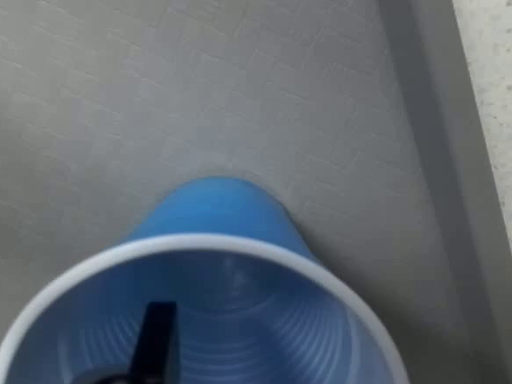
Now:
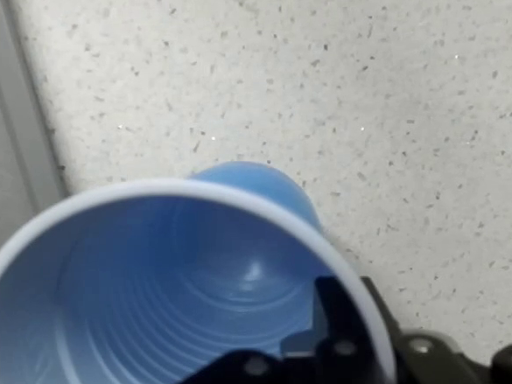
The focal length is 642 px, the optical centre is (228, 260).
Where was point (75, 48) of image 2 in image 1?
out of view
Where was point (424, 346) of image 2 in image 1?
on the gripper
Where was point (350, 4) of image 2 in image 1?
out of view
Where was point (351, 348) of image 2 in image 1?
on the gripper
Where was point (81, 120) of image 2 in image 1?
out of view
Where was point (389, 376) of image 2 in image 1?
on the gripper
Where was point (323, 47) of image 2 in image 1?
out of view
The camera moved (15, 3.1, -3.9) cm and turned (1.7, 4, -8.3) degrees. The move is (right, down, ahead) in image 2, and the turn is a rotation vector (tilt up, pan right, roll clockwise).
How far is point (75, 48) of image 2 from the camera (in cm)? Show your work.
Same point in image 1: out of view, so can't triangulate
Estimated depth: about 26.0 cm
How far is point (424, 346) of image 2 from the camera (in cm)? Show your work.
Same point in image 1: it moves with the camera, so can't triangulate
Estimated depth: about 12.9 cm
